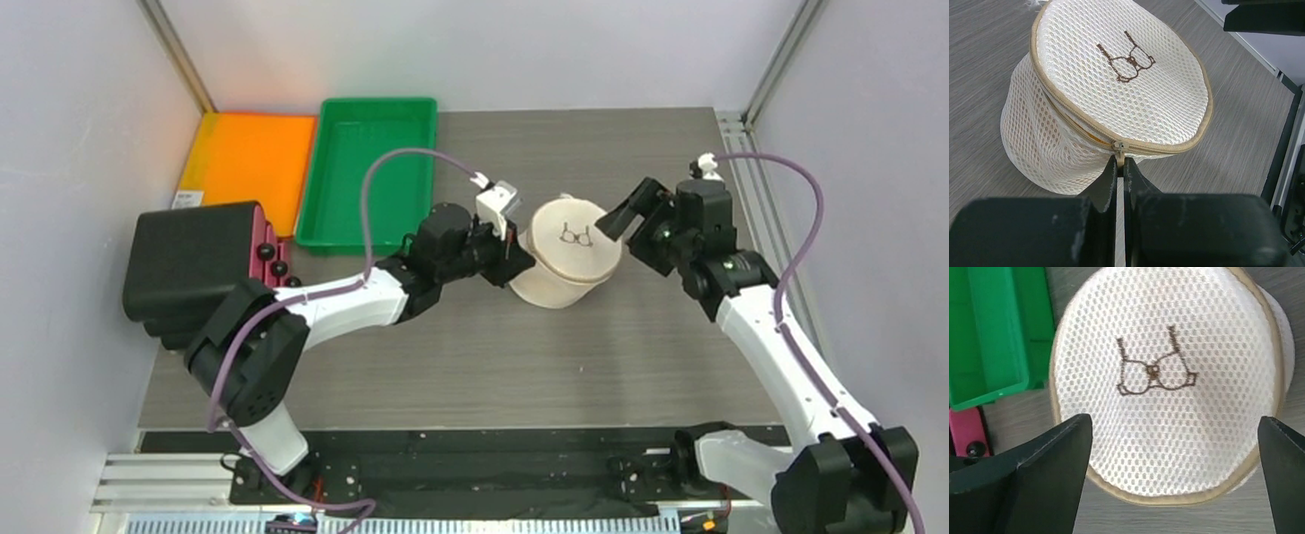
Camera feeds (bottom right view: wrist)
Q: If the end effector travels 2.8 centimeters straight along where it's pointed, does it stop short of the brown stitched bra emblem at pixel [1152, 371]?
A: yes
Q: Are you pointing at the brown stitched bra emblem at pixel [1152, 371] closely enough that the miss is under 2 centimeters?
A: no
